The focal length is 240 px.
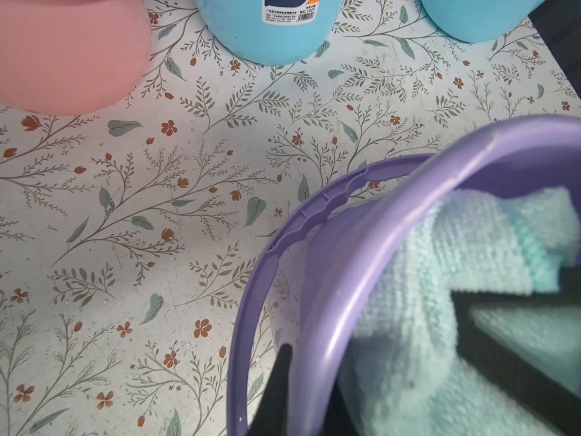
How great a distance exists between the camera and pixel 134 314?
234mm

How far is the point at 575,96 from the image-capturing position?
38.4 cm

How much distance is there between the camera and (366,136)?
307mm

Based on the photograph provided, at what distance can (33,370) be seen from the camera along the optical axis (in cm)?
21.6

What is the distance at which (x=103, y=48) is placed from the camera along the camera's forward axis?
0.669 feet

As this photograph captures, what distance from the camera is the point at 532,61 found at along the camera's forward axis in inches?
15.04

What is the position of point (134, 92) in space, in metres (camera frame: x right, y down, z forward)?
(-0.170, -0.128, 0.273)

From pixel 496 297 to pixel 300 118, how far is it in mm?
271

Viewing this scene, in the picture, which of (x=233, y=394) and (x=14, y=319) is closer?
(x=233, y=394)

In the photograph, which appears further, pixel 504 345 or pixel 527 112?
pixel 527 112

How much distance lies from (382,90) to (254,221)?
9.36 inches

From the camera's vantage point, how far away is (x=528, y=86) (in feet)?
1.22

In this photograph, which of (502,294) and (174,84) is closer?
(502,294)

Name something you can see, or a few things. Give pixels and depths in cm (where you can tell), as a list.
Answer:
- pink bucket [45, 57]: 18.2 cm
- bucket wall [366, 245]
- handle [290, 234]

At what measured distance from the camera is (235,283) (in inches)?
9.92

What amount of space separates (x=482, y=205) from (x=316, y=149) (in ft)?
0.79

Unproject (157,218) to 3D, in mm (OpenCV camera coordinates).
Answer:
(-134, 0, 253)

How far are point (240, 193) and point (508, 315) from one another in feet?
0.78
